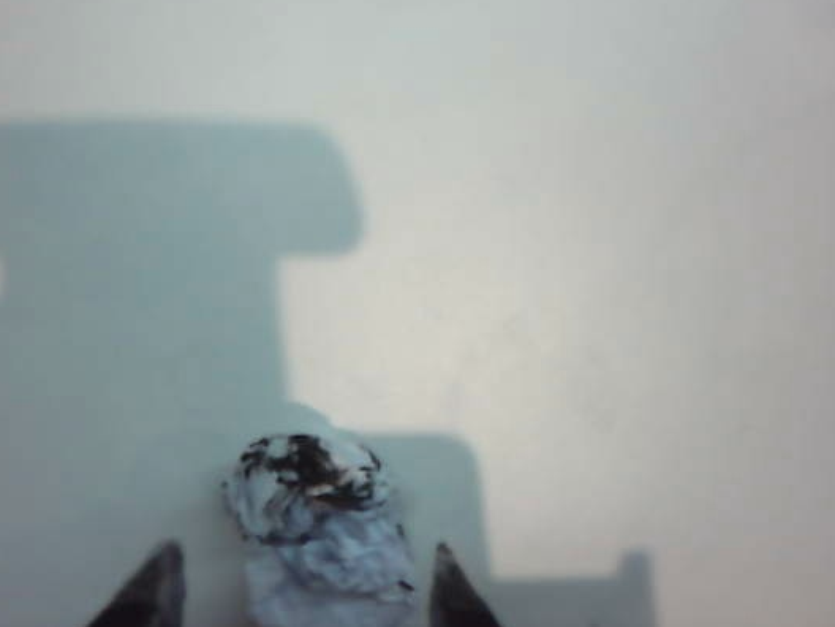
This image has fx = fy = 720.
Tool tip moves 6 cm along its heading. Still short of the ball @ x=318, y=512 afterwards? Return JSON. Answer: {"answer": false}
